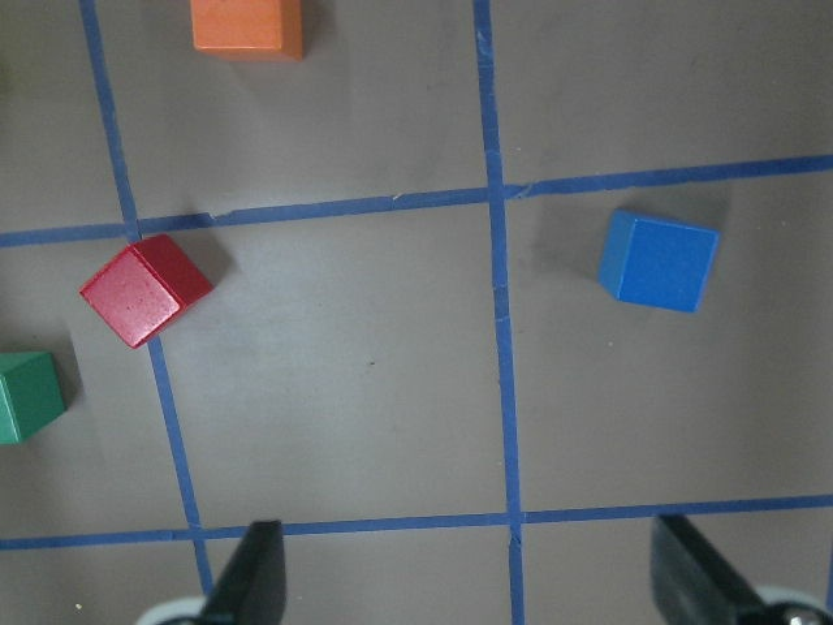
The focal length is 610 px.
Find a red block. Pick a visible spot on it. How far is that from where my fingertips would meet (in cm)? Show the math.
Where the fingertips would meet: at (463, 530), depth ≈ 16.0 cm
Red block: at (151, 283), depth ≈ 36.7 cm
Ahead = object depth - fingertip depth = 36.7 - 16.0 = 20.7 cm
Right of the fingertips ≈ -17.4 cm
Down from the fingertips ≈ -7.5 cm
Distance = sqrt(ahead^2 + right^2 + down^2) = sqrt(20.7^2 + (-17.4)^2 + (-7.5)^2) = 28.1 cm
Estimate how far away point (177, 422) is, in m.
0.446
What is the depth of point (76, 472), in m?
0.461
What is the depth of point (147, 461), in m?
0.456
